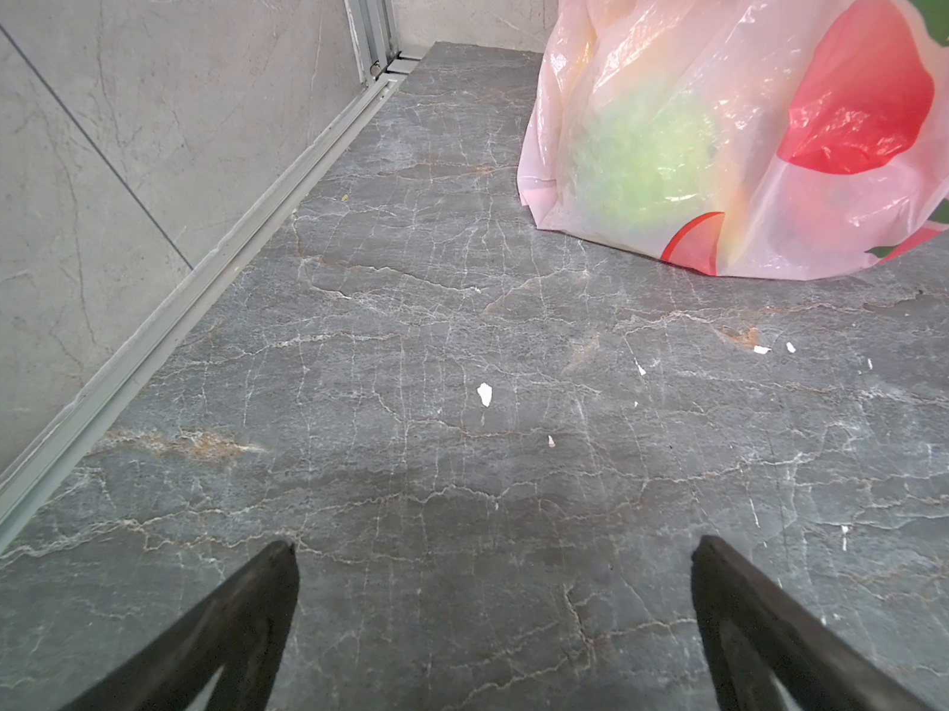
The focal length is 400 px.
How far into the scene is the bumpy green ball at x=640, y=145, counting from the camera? ~7.1 in
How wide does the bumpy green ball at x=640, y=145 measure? ~2.6 in
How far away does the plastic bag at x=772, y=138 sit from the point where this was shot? ~6.4 in
